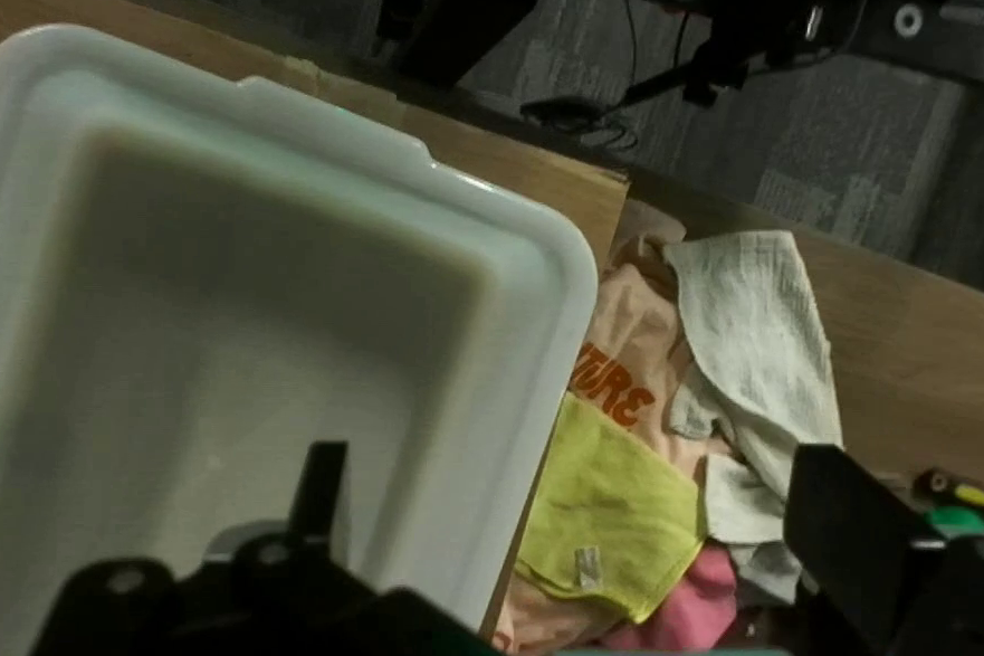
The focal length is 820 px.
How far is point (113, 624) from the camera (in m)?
0.10
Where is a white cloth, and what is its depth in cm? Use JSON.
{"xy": [758, 391], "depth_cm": 76.3}
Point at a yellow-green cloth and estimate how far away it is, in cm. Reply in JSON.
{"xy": [615, 512], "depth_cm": 73.2}
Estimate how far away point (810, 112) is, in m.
1.63
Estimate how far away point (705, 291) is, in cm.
75.4
